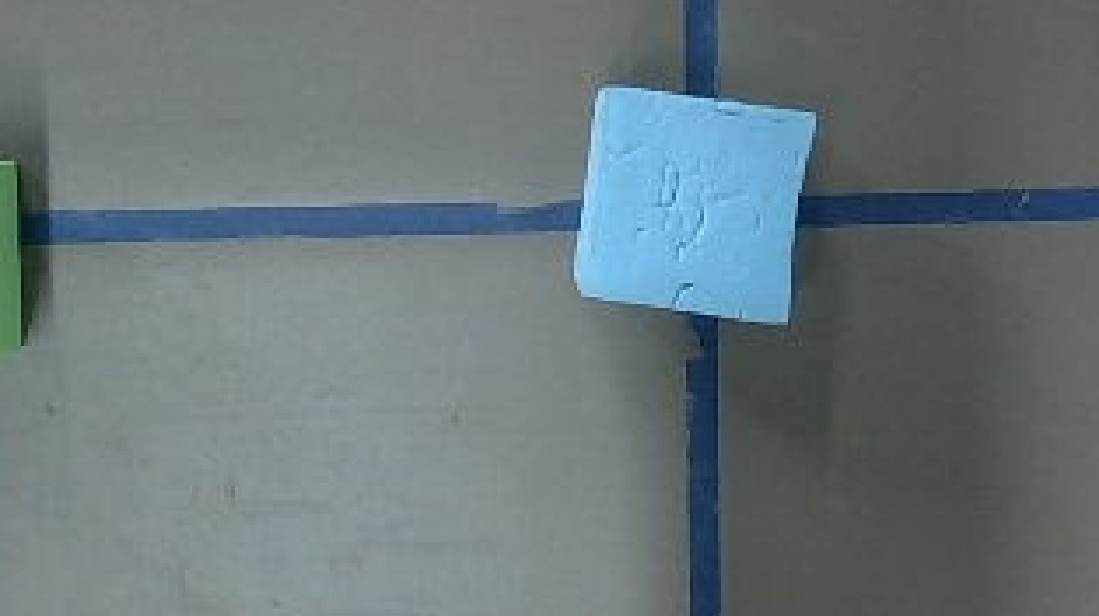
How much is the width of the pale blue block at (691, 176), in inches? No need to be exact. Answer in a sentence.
To grasp the pale blue block at (691, 176), the gripper must open about 2 in.
